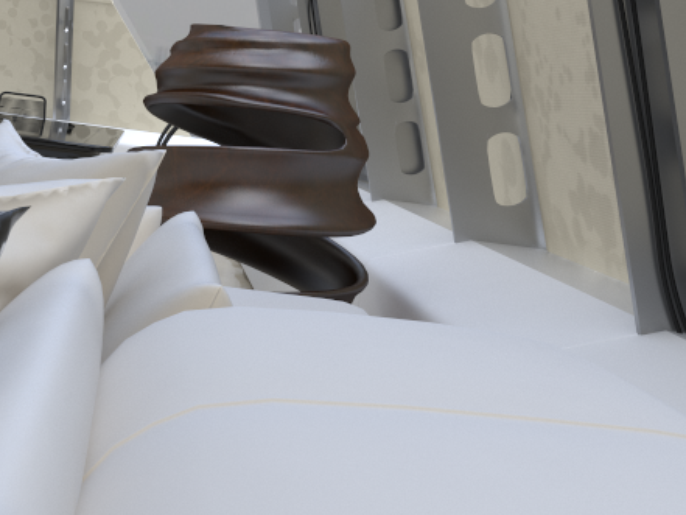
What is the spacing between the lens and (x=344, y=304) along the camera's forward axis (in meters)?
2.78

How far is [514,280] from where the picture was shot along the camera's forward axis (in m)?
3.40

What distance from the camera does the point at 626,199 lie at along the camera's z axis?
8.57 ft

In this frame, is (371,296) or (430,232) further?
(430,232)

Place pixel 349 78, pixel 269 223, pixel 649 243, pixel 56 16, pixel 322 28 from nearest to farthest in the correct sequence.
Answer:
pixel 649 243, pixel 269 223, pixel 349 78, pixel 322 28, pixel 56 16

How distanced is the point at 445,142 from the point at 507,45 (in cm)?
34

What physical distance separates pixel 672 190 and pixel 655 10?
332 mm

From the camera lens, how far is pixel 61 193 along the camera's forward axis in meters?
1.48

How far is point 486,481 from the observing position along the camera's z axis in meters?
0.82

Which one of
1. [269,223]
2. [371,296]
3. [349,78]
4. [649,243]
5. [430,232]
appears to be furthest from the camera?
[430,232]

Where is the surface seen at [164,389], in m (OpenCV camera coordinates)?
(-0.14, 0.10, 1.09)

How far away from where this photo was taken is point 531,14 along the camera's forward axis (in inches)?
151

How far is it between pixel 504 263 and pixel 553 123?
44 centimetres

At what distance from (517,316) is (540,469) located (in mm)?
2142

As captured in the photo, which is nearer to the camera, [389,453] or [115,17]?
[389,453]

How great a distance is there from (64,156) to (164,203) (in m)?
3.46

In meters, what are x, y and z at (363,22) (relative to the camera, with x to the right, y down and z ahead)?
(0.08, -0.95, 5.57)

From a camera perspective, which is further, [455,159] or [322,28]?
[322,28]

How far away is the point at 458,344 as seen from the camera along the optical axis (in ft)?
4.27

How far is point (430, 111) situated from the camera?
5.44 m

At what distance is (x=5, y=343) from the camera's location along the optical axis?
1.02 meters

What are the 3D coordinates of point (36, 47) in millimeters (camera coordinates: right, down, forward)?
(-2411, -1650, 10629)

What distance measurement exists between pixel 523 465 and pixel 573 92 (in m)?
2.83
